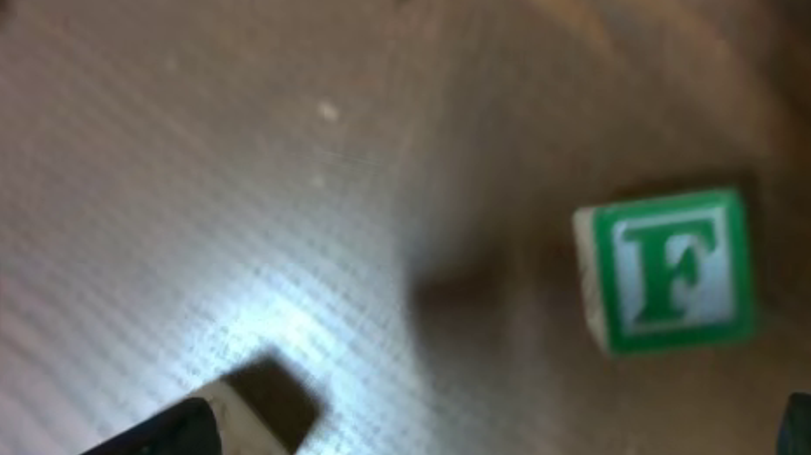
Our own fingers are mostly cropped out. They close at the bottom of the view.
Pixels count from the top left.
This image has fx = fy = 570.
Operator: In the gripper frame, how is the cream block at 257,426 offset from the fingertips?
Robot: Left by 6.1 centimeters, down by 3.6 centimeters, forward by 4.3 centimeters.
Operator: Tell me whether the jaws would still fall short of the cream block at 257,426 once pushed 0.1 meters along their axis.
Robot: No.
